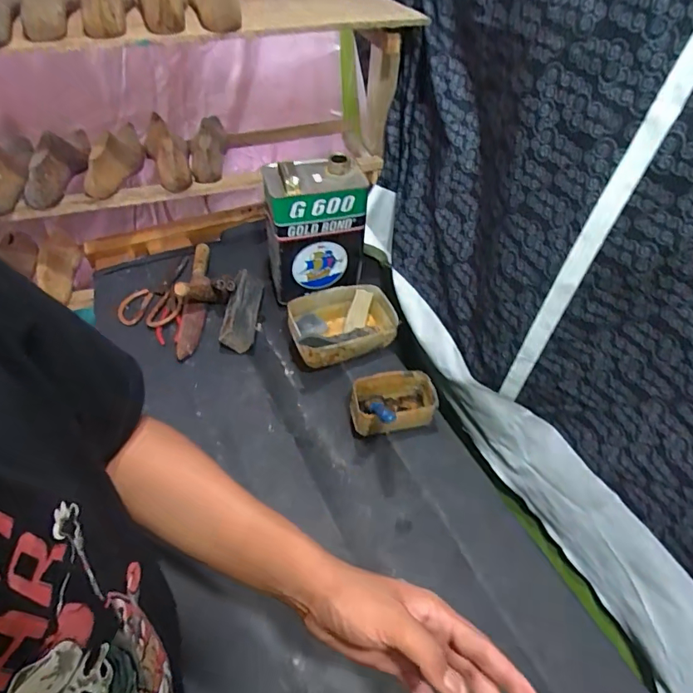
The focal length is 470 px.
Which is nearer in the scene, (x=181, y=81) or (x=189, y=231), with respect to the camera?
(x=189, y=231)

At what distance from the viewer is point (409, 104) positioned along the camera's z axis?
923mm

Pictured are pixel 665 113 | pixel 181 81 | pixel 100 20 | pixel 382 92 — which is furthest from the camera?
pixel 181 81

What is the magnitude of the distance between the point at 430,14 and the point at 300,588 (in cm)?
87.9

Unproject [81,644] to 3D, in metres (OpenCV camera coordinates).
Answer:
(-0.152, 0.170, 0.267)

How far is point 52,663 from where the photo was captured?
9.71 inches

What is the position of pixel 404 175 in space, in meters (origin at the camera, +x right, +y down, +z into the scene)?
(0.117, -0.345, 0.944)

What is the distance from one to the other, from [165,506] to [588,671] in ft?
1.704

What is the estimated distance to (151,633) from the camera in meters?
0.377

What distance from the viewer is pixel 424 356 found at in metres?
1.029

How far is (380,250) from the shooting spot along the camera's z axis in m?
1.031

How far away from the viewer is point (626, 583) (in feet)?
2.597

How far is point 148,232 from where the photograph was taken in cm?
100.3

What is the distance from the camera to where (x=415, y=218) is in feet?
3.328

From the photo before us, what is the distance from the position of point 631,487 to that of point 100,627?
2.384 feet

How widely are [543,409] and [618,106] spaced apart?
1.576 ft

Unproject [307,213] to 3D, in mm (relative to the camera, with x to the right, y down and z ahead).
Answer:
(-63, -218, 764)

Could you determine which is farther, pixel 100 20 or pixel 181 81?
pixel 181 81

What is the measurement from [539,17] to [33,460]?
73.1 centimetres

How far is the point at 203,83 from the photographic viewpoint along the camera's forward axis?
1.214m

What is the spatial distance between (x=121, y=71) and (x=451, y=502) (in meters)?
1.122

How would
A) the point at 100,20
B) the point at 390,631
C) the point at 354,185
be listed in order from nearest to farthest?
the point at 390,631, the point at 100,20, the point at 354,185

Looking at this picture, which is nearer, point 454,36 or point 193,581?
point 193,581
